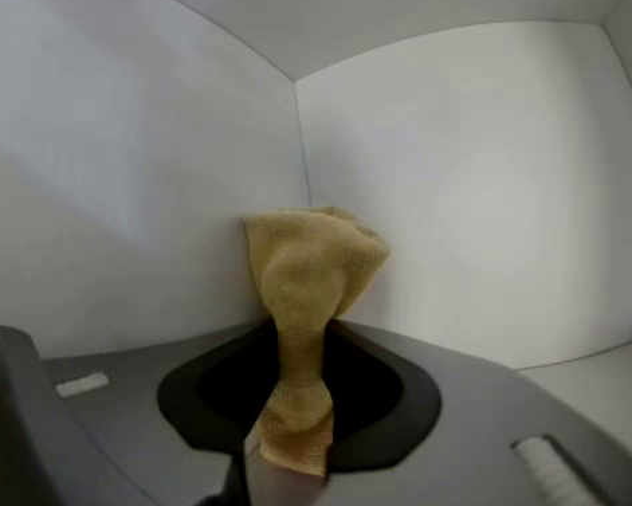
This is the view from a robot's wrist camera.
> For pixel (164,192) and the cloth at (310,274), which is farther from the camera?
the cloth at (310,274)
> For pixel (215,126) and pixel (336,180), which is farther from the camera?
pixel (336,180)
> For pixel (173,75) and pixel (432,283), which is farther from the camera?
pixel (432,283)
